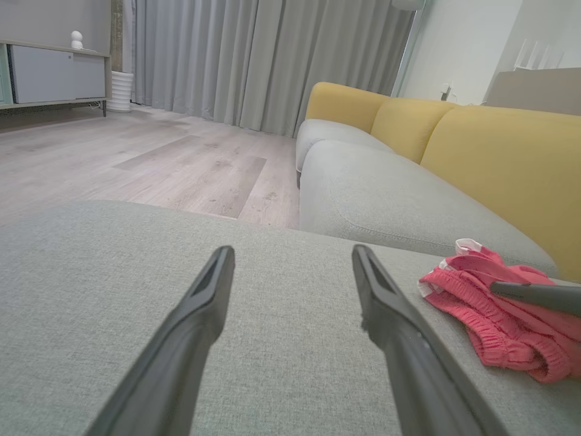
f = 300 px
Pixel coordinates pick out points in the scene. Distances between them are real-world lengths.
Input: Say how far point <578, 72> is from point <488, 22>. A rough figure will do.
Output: 97cm.
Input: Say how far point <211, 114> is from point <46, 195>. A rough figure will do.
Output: 272cm.
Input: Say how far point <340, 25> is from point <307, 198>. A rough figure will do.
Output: 307cm.
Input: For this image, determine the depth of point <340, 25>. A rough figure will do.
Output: 326cm.
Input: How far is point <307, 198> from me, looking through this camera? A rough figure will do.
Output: 99cm.
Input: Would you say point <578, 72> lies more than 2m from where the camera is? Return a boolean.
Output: False
